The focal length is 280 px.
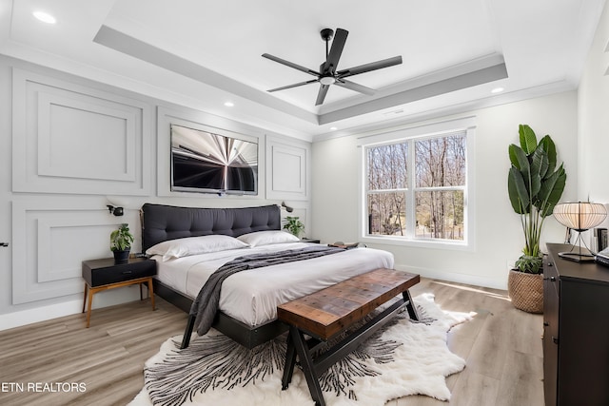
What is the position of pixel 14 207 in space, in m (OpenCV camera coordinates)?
(-2.65, 0.04, 2.56)

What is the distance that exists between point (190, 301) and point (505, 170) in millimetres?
3954

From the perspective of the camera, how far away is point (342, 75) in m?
2.70

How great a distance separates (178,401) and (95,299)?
2.13 m

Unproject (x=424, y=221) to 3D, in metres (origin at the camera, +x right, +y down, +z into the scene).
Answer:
(1.89, 0.28, 4.40)

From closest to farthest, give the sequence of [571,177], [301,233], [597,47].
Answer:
1. [597,47]
2. [571,177]
3. [301,233]

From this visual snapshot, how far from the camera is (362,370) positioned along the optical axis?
6.18ft

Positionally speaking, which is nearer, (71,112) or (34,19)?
(34,19)

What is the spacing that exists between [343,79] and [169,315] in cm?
301

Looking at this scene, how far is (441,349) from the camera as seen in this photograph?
6.97 ft

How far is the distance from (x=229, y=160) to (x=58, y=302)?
259 centimetres

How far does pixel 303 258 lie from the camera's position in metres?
2.84

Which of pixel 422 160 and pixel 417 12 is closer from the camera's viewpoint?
pixel 417 12

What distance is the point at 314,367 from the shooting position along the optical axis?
165cm

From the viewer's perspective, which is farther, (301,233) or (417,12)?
(301,233)

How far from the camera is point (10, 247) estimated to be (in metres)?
2.56

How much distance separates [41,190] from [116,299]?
136 cm

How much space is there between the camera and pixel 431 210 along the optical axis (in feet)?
14.2

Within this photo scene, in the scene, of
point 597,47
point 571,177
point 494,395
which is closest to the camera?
point 494,395

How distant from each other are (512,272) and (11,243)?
5.00 m

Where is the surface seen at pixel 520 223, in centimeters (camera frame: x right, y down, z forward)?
(269, 26, 349)

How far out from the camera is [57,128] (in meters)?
2.82

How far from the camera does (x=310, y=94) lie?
419 centimetres
